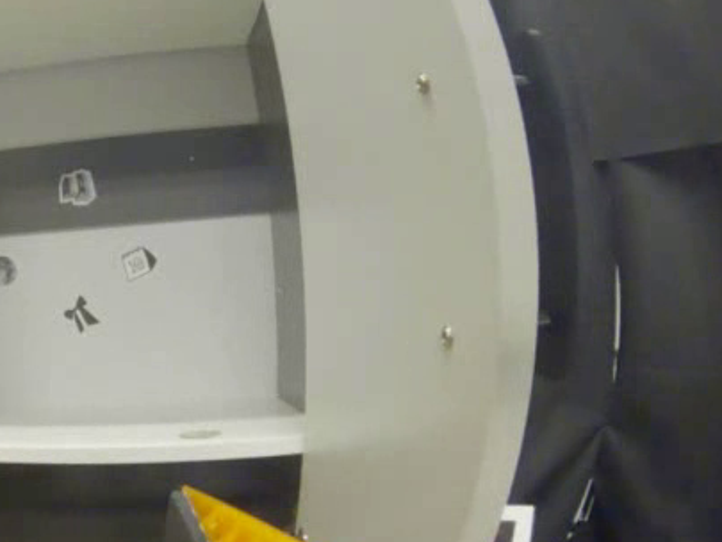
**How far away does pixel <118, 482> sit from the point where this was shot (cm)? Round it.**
About 63 centimetres

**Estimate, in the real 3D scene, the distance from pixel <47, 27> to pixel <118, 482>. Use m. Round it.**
About 0.61 metres

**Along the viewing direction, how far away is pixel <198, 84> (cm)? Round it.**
About 60 centimetres

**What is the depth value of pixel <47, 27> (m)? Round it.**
About 0.44 metres

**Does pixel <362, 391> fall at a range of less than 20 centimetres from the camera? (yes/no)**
No

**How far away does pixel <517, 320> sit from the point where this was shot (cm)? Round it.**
About 18 centimetres

